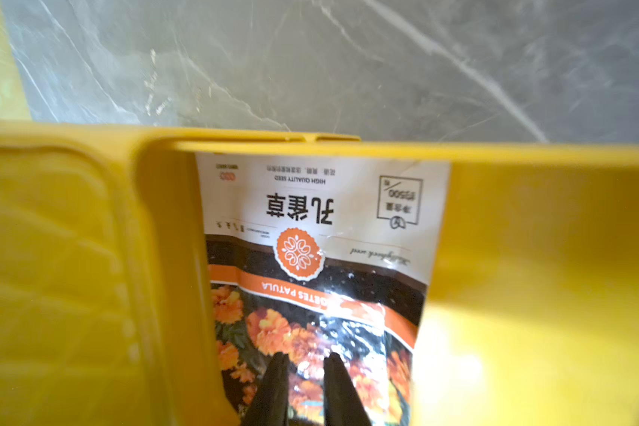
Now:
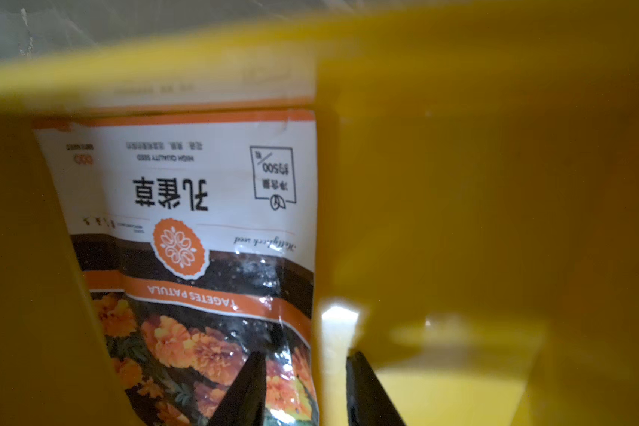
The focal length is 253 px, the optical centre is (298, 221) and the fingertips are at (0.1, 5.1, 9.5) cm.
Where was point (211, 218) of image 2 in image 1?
[333, 230]
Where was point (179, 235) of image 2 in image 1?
[301, 242]
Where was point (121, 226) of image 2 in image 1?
[250, 230]
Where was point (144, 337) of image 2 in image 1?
[248, 326]
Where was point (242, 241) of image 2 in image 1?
[358, 252]
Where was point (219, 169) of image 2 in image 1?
[347, 191]
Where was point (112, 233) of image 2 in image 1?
[240, 236]
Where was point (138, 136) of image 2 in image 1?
[279, 161]
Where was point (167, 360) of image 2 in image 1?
[265, 349]
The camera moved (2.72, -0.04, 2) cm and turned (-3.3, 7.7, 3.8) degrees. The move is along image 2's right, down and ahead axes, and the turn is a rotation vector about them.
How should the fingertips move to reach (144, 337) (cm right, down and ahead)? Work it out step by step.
In image 1: (248, 326)
Lens distortion: small
Without the rotation = (248, 326) rotated by (3.3, -7.7, -3.8) degrees = (220, 317)
Shift in x = 220 - 144 = 76 px
Pixels from centre = 220 - 298 = -78 px
Depth = (focal length * move right - pixels from centre * move ahead) / shift = (253 * 2.72 - (-78) * 2) / 76 = (688.16 - (-156)) / 76 = 844.16 / 76 = 11.1 cm
Right of the camera ~ -6.8 cm
Down from the camera ~ 4.8 cm
Offset = (right, down, depth) - fingertips = (-6.8, 4.8, 11.1) - (0.1, 5.1, 9.5) = (-6.9, -0.3, 1.6) cm
Between the fingers? no
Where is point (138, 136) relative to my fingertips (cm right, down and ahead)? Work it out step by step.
In image 1: (279, 161)
Lens distortion: small
Without the rotation = (279, 161) rotated by (3.3, -7.7, -3.8) degrees = (239, 147)
Shift in x = 239 - 138 = 101 px
Pixels from centre = 239 - 298 = -59 px
Depth = (focal length * move right - pixels from centre * move ahead) / shift = (253 * 2.72 - (-59) * 2) / 101 = (688.16 - (-118)) / 101 = 806.16 / 101 = 8.0 cm
Right of the camera ~ -5.1 cm
Down from the camera ~ -2.5 cm
Offset = (right, down, depth) - fingertips = (-5.1, -2.5, 8.0) - (0.1, 5.1, 9.5) = (-5.2, -7.6, -1.5) cm
Between the fingers? no
